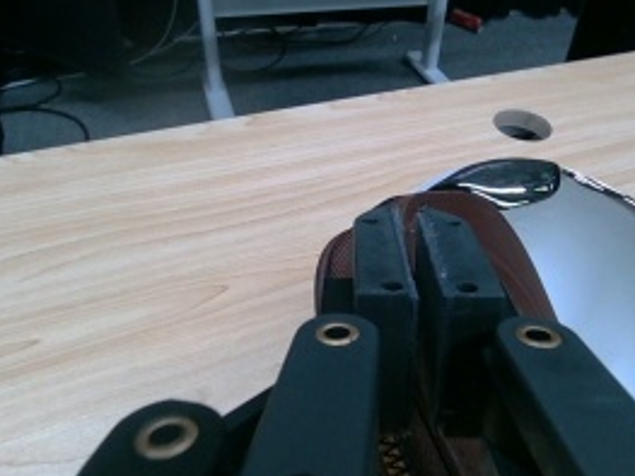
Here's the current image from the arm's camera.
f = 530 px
**Quick sanity check: point (182,421) more than 0.03m out from the camera?
[A] No [B] Yes**
B

**Point (455,83) — depth?
[A] 0.3m [B] 0.5m**
B

**depth from camera for point (377,37)
[A] 1.1m [B] 2.1m [C] 0.6m [D] 3.9m**
B

**Now determine: point (544,201) or point (32,100), which is farther from the camera?
[A] point (32,100) [B] point (544,201)**
A

